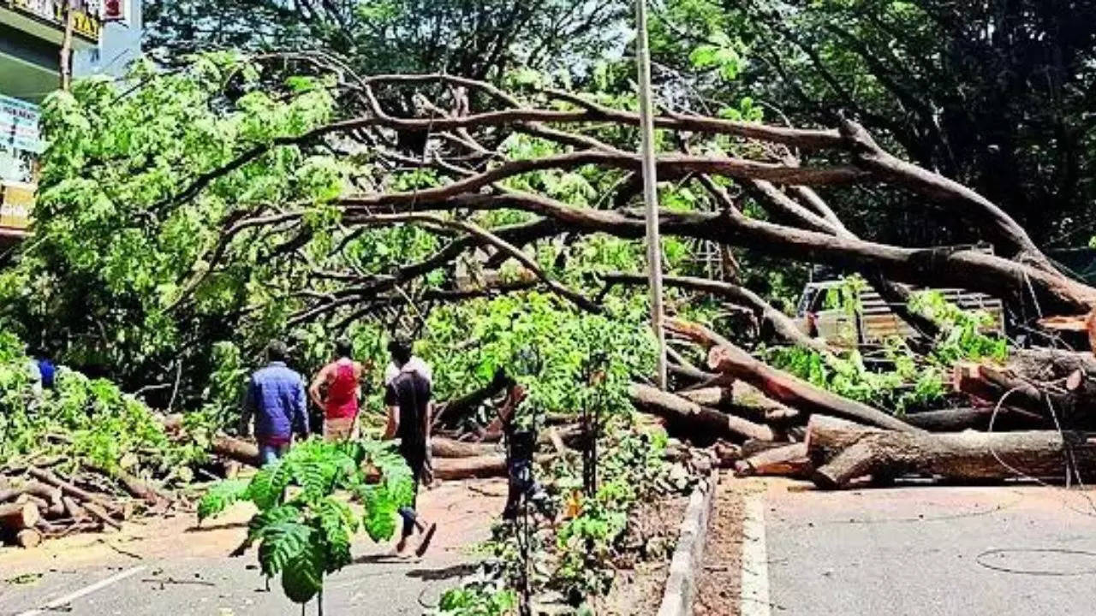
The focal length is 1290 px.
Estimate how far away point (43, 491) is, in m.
10.469
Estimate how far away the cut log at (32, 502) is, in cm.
1031.2
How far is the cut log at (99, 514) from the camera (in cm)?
1052.3
